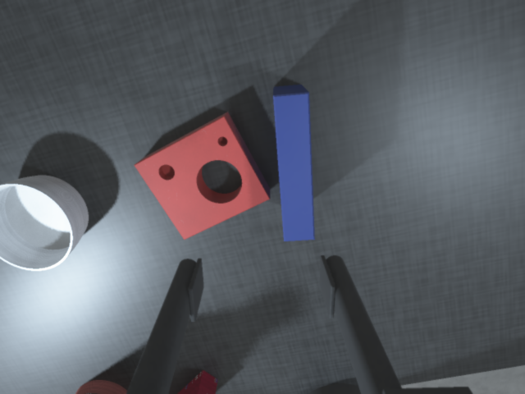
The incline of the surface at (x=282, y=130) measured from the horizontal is 0°.
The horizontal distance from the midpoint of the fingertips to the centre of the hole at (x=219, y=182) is 36 millimeters.
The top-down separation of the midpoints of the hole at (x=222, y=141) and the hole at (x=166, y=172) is 47 millimeters.
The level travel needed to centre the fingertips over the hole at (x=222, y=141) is 37 millimeters.
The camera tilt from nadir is 21°.
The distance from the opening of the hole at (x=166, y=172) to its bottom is 8 millimeters.
